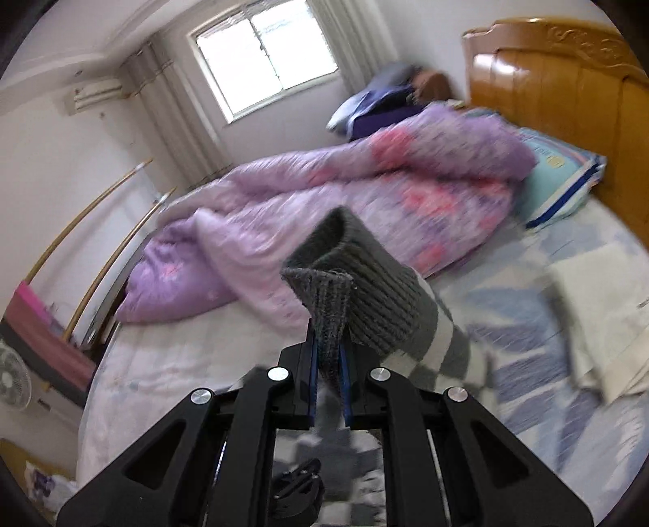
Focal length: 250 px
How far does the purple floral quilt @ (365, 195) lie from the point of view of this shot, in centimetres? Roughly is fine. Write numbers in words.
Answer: fifty-six centimetres
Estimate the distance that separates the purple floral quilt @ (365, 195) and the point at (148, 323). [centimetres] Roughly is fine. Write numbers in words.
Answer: ninety-two centimetres
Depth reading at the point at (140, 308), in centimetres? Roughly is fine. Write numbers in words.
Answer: seventy-eight centimetres
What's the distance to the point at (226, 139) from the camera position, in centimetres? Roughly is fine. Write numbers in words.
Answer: two hundred forty-seven centimetres
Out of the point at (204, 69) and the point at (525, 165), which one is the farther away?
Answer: the point at (204, 69)
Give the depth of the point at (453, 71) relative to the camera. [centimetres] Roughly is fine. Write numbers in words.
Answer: one hundred sixteen centimetres
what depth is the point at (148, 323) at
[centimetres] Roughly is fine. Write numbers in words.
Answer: eighty-one centimetres
